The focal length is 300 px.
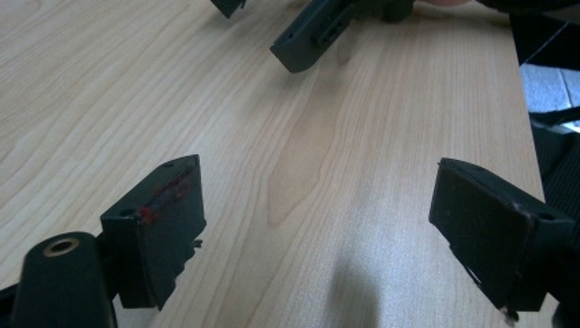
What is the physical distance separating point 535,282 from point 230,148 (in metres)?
0.127

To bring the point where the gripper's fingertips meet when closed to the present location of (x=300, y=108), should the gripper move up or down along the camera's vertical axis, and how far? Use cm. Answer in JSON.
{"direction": "up", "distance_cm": 4.0}

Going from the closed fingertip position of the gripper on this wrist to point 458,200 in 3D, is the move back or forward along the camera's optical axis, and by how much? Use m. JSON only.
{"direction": "back", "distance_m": 0.028}

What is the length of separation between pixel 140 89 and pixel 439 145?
17.6cm

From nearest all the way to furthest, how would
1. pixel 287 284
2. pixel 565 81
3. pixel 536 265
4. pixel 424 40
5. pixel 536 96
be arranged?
pixel 536 265 < pixel 287 284 < pixel 424 40 < pixel 536 96 < pixel 565 81

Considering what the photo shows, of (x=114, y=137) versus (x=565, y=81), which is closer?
(x=114, y=137)

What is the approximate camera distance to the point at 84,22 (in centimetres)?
20.5

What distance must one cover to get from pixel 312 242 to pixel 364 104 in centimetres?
9.6

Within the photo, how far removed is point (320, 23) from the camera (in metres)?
0.144

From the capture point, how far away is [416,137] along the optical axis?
171 mm

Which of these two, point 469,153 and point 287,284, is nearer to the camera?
point 287,284

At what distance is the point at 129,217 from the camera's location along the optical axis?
6.1cm

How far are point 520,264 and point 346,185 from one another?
85 millimetres

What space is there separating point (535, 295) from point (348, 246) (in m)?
0.068

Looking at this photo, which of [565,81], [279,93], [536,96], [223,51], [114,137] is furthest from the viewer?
[565,81]

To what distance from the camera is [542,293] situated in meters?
0.068

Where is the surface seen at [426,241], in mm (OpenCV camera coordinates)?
(61, 35, 133)

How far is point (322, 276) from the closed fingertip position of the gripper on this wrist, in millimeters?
39

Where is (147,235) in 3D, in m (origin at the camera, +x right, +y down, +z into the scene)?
(-0.030, 0.015, 0.063)

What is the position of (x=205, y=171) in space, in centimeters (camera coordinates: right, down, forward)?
(-4.1, 0.3, 14.4)

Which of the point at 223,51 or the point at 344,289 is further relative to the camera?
the point at 223,51

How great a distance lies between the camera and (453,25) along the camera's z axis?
0.251 metres

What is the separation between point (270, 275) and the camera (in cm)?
11.8

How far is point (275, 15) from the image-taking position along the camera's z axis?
23.3cm

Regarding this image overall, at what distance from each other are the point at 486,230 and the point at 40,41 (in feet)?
0.845

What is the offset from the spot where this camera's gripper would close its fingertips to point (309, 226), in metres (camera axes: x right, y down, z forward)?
(-0.001, 0.020, 0.019)

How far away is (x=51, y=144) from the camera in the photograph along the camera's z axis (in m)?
0.145
